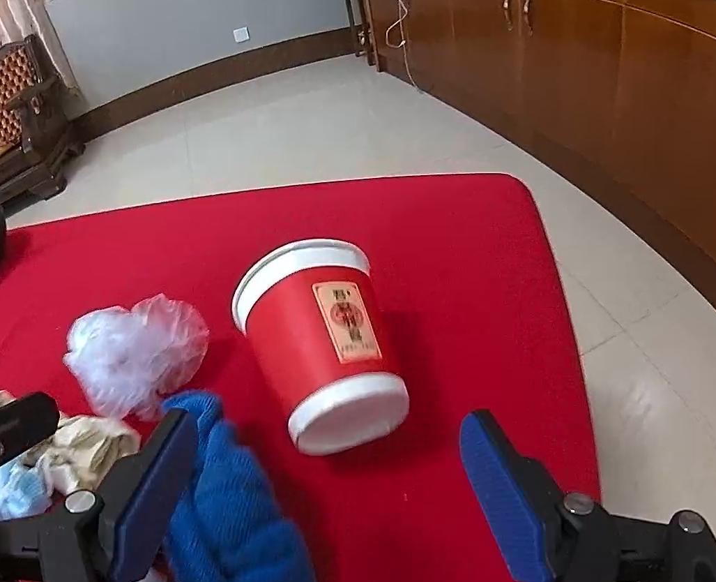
Quick one: the spot at pixel (463, 15) or the spot at pixel (328, 326), which is farther out from the camera?
Of the two, the spot at pixel (328, 326) and the spot at pixel (463, 15), the farther is the spot at pixel (463, 15).
Does the spot at pixel (157, 35) fall at a range of less than 10 feet from the camera? Yes or no?
yes
How far apart, point to point, are the spot at pixel (157, 35) and the spot at pixel (463, 15)?
The distance from the spot at pixel (157, 35) to the spot at pixel (463, 15) is 5.9 feet.
For the spot at pixel (528, 424) and the spot at pixel (237, 57), which is farther from the camera?
Between the spot at pixel (528, 424) and the spot at pixel (237, 57), the greater distance from the camera belongs to the spot at pixel (237, 57).
How far back from the lens is the spot at pixel (643, 403)?
From the look of it, the spot at pixel (643, 403) is 2.1 feet from the camera.
